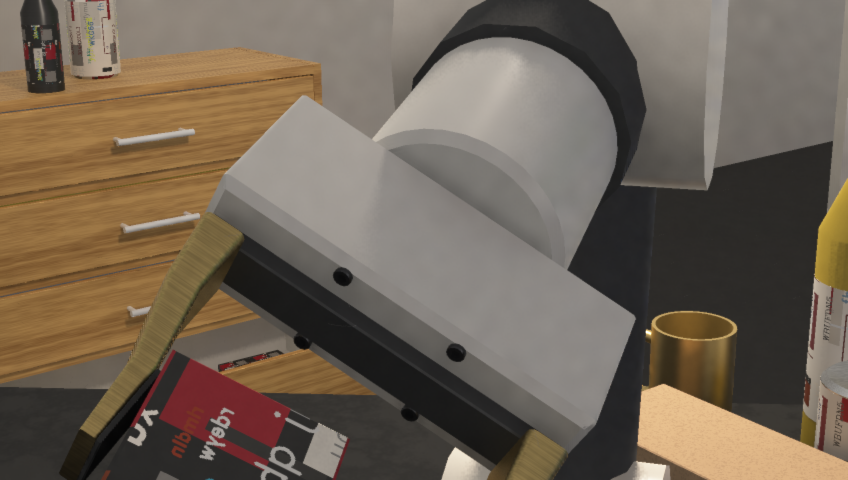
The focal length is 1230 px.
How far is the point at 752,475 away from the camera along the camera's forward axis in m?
0.80

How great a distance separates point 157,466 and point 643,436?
25.98 inches

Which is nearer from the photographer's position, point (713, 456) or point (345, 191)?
point (345, 191)

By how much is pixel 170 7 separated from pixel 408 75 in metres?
2.89

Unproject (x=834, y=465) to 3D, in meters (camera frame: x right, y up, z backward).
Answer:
(0.273, -0.150, -0.816)

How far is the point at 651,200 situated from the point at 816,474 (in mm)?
290

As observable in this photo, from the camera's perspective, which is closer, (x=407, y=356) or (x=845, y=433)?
(x=407, y=356)

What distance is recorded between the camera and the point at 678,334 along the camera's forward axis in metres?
1.04

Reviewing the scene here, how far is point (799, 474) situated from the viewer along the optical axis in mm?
804

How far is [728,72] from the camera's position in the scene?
15.297 ft

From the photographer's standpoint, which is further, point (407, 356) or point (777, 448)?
point (777, 448)

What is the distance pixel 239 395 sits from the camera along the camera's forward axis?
0.855ft

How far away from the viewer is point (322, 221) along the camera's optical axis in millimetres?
309

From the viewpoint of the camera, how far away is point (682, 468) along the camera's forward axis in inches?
32.16

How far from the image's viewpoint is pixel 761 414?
1047 millimetres

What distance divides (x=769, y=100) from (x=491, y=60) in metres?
4.71

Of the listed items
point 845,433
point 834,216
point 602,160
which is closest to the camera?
point 602,160

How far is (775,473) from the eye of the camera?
0.81 metres

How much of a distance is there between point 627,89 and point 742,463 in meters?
0.49

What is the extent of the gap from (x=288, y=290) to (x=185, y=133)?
1827mm

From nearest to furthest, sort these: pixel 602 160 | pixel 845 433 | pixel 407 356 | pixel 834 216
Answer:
pixel 407 356 < pixel 602 160 < pixel 845 433 < pixel 834 216

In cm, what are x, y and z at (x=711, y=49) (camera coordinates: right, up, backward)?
(9.7, 6.4, -41.5)

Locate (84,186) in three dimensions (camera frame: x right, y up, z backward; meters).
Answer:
(-0.565, 0.089, -2.045)
